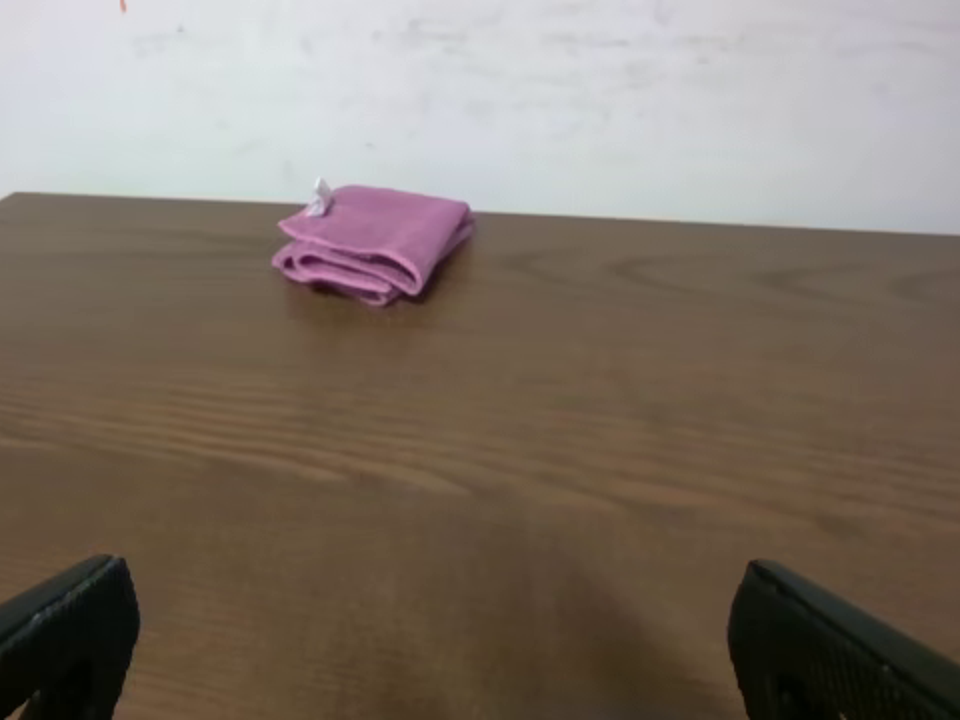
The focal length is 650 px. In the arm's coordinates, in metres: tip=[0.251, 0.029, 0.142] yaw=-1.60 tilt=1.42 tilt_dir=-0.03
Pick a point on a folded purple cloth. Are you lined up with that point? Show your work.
Folded purple cloth: pixel (375, 239)
Spot straight below the gripper: below the picture
Error right in the picture ~ -0.040 m
Error up in the picture ~ 0.373 m
Picture right, in the arm's axes = (cos(yaw), sin(yaw)) = (cos(-1.60), sin(-1.60)) = (-0.029, -1.000)
Picture up, in the arm's axes = (-sin(yaw), cos(yaw)) = (1.000, -0.029)
Move = error right * picture right + error up * picture up = -0.040 * (-0.029, -1.000) + 0.373 * (1.000, -0.029) = (0.374, 0.029) m
Goal = tip + move = (0.251, 0.029) + (0.374, 0.029) = (0.625, 0.058) m
Distance to move = sqrt(0.374**2 + 0.029**2) = 0.375 m
Lined up (within 0.02 m)? 0.375 >= 0.02, so no
